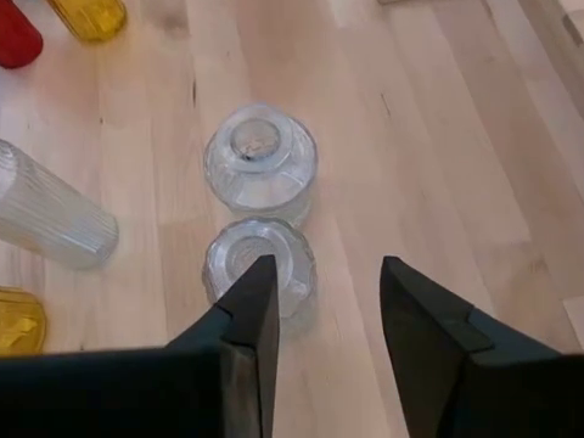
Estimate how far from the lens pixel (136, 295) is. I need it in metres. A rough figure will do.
~0.30 metres
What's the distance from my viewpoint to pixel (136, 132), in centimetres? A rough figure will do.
~35 centimetres
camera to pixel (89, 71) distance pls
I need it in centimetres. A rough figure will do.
~38 centimetres
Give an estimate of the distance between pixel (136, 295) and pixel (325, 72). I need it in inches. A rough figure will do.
~10 inches
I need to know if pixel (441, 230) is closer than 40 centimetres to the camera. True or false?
true
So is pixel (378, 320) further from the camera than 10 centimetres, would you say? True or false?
true
